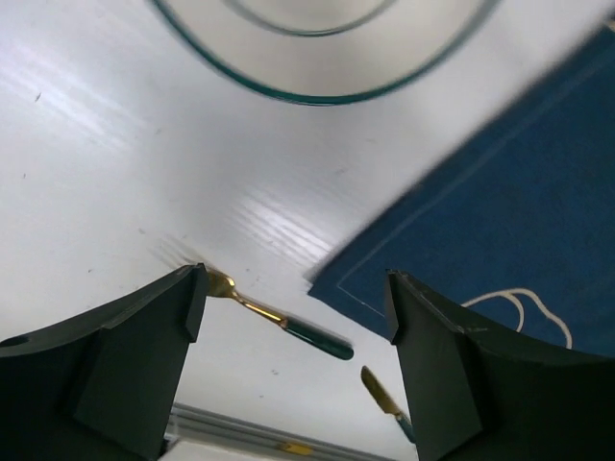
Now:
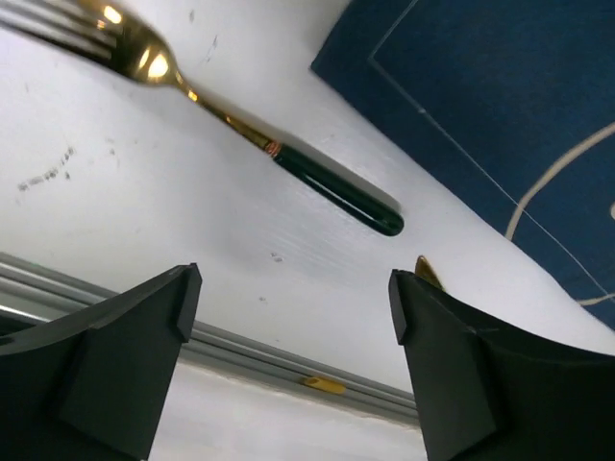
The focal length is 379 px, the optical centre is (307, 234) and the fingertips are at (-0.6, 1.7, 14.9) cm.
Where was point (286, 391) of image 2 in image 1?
[269, 457]
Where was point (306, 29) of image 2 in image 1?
[307, 274]
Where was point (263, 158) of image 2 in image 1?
[277, 328]
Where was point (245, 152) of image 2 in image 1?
[266, 324]
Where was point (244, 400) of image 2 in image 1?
out of view
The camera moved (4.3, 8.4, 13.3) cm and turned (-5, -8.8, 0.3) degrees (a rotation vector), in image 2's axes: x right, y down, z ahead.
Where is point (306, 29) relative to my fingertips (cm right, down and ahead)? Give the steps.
Match in image 1: (307, 274)
Lens distortion: small
With the camera's turn undone = (307, 274) rotated by (5, 8.8, -0.3) degrees = (366, 241)
Shift in y = 241 - 29 = 212 px
Pixels from centre = 241 - 234 = 7 px
Depth = (focal length * move down - pixels from centre * move ahead) / shift = (379 * 8.4 - 7 * 13.3) / 212 = (3183.6 - 93.1) / 212 = 3090.5 / 212 = 14.6 cm
Right of the camera = (x - centre x) * depth / focal length = (306 - 307) * 14.6 / 379 = 0.0 cm
Down from the camera = (y - centre y) * depth / focal length = (29 - 234) * 14.6 / 379 = -7.9 cm
From the fingertips = (right, down, depth) - fingertips = (0.0, -7.9, 14.6) - (-0.6, 1.7, 14.9) = (0.6, -9.6, -0.3) cm
If I closed now, would that point be between the fingertips? no
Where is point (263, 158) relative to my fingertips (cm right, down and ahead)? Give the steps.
Match in image 1: (277, 328)
Lens distortion: small
With the camera's turn undone = (277, 328) rotated by (5, 8.8, -0.3) degrees = (336, 293)
Shift in y = 293 - 158 = 135 px
Pixels from centre = 293 - 234 = 59 px
Depth = (focal length * move down - pixels from centre * move ahead) / shift = (379 * 8.4 - 59 * 13.3) / 135 = (3183.6 - 784.7) / 135 = 2398.9 / 135 = 17.8 cm
Right of the camera = (x - centre x) * depth / focal length = (263 - 307) * 17.8 / 379 = -2.1 cm
Down from the camera = (y - centre y) * depth / focal length = (158 - 234) * 17.8 / 379 = -3.6 cm
From the fingertips = (right, down, depth) - fingertips = (-2.1, -3.6, 17.8) - (-0.6, 1.7, 14.9) = (-1.5, -5.3, 2.9) cm
If I closed now, would that point be between the fingertips? no
